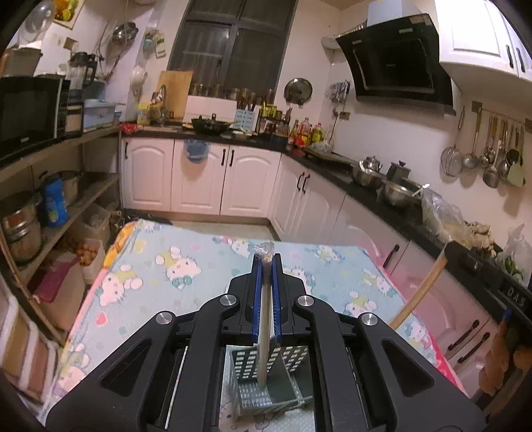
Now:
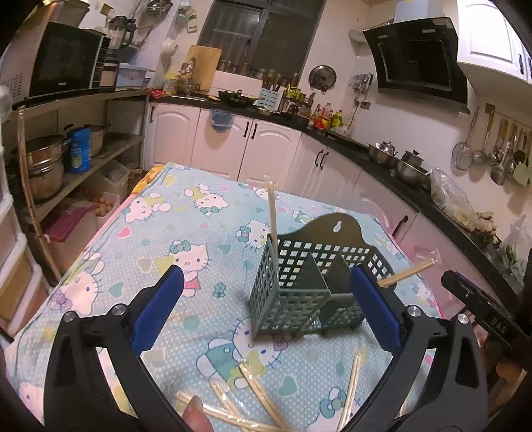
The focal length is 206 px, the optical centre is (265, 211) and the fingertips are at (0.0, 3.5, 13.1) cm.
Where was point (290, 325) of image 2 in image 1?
[268, 411]
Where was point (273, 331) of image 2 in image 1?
[254, 413]
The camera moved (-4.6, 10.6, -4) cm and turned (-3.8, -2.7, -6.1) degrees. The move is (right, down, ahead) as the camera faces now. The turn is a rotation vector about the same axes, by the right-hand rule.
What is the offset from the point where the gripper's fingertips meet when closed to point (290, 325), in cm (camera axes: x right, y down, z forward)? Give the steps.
In image 1: (268, 411)
Lens distortion: too large to triangulate
Estimated depth ≈ 22.6 cm
Right of the camera ≈ 3.1 cm
Down from the camera ≈ 14.1 cm
Offset = (right, down, depth) - fingertips = (3.1, 14.1, 22.6) - (0.0, 3.5, 13.1) = (3.1, 10.6, 9.5) cm
Between the fingers? no
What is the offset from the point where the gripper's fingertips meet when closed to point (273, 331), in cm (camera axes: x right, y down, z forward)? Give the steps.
In image 1: (254, 413)
Lens distortion: too large to triangulate
Estimated depth ≈ 23.1 cm
Right of the camera ≈ 1.0 cm
Down from the camera ≈ 15.4 cm
Offset = (right, down, depth) - fingertips = (1.0, 15.4, 23.1) - (0.0, 3.5, 13.1) = (1.0, 11.9, 10.0) cm
Between the fingers? no
